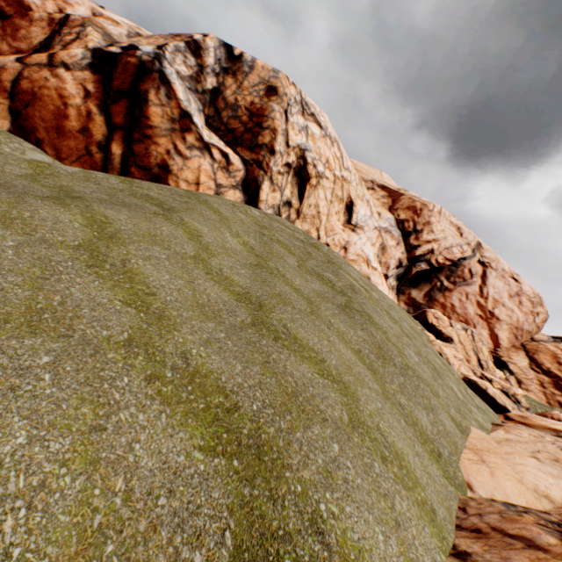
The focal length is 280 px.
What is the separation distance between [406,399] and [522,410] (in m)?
14.4

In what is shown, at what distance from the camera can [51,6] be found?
771 inches

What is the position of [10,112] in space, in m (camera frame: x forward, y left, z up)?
(17.45, 16.83, 10.44)

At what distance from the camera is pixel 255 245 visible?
13.4 m

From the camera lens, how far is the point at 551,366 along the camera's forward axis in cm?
3338

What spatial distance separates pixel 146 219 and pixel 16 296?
5.57 metres

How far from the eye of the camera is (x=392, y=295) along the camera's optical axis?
33719 mm

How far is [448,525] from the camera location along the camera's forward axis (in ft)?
17.5

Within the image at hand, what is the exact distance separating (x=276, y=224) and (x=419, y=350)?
37.3ft

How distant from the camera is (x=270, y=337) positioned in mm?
6703

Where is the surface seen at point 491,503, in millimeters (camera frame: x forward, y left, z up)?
(6418, -4803, -5084)

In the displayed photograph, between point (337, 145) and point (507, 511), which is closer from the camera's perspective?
point (507, 511)

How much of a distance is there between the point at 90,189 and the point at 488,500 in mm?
15134

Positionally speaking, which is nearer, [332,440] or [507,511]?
[332,440]

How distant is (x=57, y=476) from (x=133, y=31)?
96.4 ft

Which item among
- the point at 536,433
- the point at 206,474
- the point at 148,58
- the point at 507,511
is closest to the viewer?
the point at 206,474

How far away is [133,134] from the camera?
1811 centimetres

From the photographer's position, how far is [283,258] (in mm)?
13461

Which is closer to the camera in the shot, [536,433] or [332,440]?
[332,440]

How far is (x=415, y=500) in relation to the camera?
4871 mm

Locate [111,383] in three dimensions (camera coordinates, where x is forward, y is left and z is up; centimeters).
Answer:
(371, 223, -135)

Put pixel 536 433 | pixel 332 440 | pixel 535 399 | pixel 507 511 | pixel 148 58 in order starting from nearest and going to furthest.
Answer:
pixel 332 440
pixel 507 511
pixel 536 433
pixel 148 58
pixel 535 399

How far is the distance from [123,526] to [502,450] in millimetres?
11605
